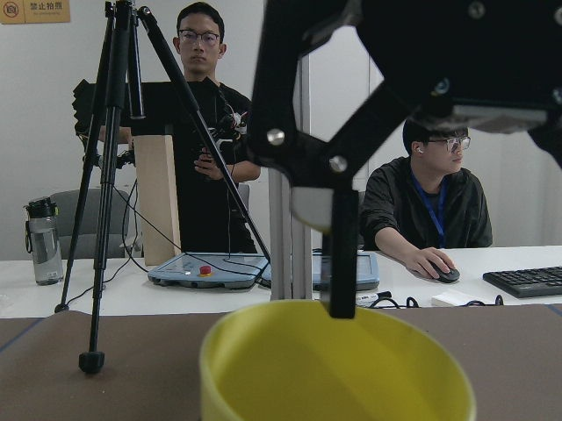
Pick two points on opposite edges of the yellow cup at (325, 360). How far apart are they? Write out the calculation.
Actual size ≈ 6.8 cm
Opposite edges: (200, 360), (454, 360)
Size in the image = 454 - 200 = 254 px
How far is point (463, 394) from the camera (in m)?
0.103
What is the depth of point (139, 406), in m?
0.428
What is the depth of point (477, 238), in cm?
157.2
